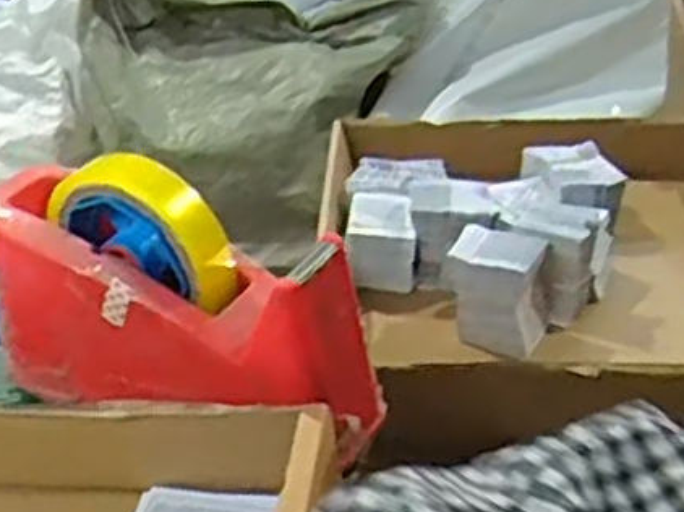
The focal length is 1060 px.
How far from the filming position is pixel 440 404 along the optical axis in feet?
2.302

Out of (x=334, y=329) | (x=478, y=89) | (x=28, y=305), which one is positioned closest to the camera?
(x=334, y=329)

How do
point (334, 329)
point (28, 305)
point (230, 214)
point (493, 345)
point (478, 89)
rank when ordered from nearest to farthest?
point (334, 329) → point (28, 305) → point (493, 345) → point (230, 214) → point (478, 89)

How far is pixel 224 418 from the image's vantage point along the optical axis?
45.3cm

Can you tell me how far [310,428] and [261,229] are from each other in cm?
82.4

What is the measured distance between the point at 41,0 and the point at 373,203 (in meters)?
0.966

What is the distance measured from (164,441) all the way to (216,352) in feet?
0.147

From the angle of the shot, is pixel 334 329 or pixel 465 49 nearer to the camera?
pixel 334 329

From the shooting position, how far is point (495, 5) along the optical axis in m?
1.411

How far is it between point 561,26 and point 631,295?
0.672m

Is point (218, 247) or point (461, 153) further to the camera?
point (461, 153)

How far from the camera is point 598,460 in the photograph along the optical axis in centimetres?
31.7

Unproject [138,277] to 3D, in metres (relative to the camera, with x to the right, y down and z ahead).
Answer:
(-0.092, 0.010, 0.478)

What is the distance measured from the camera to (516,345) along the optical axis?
0.767 meters

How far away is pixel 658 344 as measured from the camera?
2.599 ft

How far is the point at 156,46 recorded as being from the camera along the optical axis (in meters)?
1.426

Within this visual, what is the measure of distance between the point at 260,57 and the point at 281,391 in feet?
3.234

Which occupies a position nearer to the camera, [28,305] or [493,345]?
[28,305]

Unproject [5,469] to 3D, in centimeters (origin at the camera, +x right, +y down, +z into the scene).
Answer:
(-15.4, 9.8, 48.1)

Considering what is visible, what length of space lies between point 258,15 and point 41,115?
322 millimetres

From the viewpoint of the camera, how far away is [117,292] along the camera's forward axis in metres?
0.477

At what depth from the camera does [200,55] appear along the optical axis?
1.414 m

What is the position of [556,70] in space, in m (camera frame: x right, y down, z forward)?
(0.287, -0.249, 1.443)
